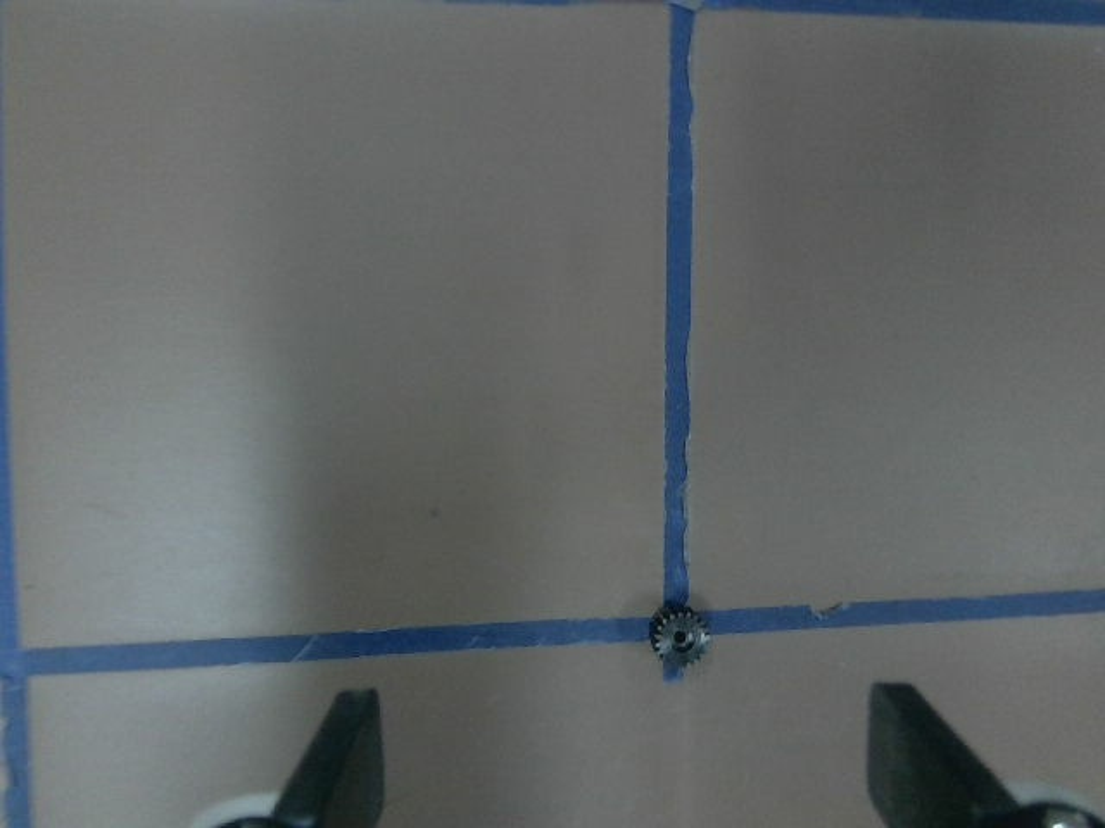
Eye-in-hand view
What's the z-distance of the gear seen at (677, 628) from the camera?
Approximately 31.1 cm.
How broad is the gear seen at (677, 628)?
About 2.4 cm, judging by the image.
